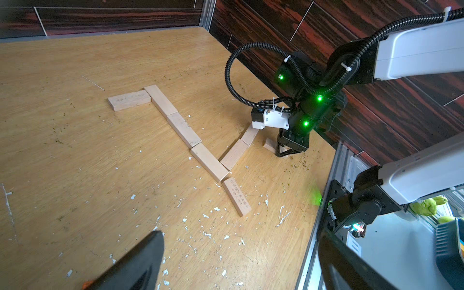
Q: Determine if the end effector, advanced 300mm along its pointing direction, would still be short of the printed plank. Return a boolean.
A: False
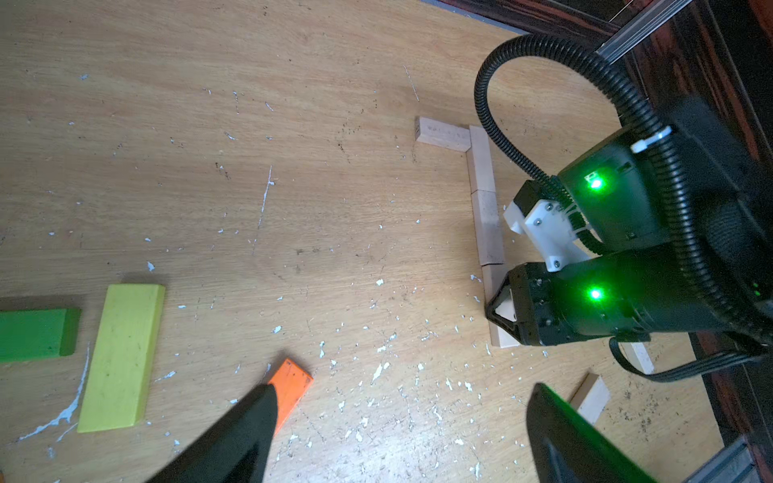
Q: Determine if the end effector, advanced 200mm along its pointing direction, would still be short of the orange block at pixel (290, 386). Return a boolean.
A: False
